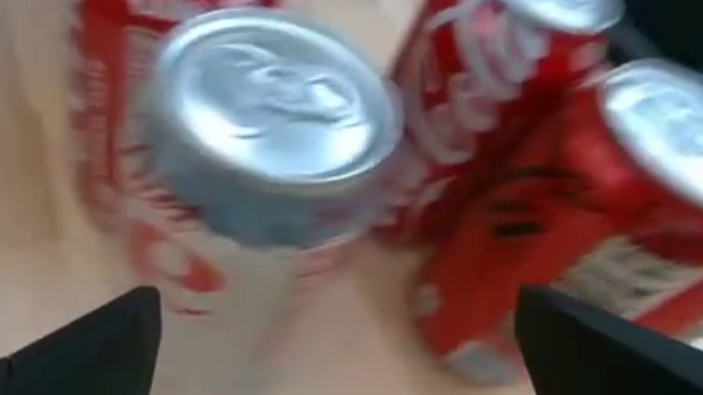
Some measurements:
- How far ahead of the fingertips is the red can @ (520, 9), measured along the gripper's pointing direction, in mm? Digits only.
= 91
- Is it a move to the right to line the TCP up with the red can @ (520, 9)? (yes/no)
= Yes
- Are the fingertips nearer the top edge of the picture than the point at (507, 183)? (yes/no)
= No
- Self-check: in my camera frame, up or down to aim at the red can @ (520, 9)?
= up
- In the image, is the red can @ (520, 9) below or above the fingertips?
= Above
